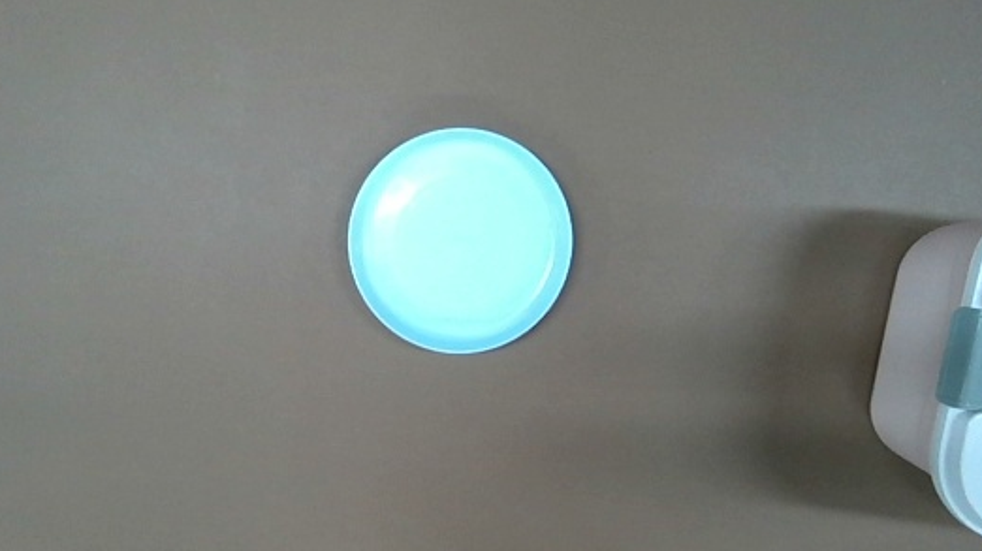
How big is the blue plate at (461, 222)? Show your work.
Physical span ≈ 18.5 cm
Opposite edges: (460, 128), (460, 352)
Apparent span = 352 - 128 = 224 px
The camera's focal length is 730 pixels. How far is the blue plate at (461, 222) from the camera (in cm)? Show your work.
Depth = focal length * physical span / apparent span = 730 * 18.5 / 224 = 60.3 cm
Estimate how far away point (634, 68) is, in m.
0.597
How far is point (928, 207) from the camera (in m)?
0.599
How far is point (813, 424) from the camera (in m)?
0.625
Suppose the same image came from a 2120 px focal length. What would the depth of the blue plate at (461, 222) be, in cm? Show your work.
Depth = focal length * physical span / apparent span = 2120 * 18.5 / 224 = 175.1 cm
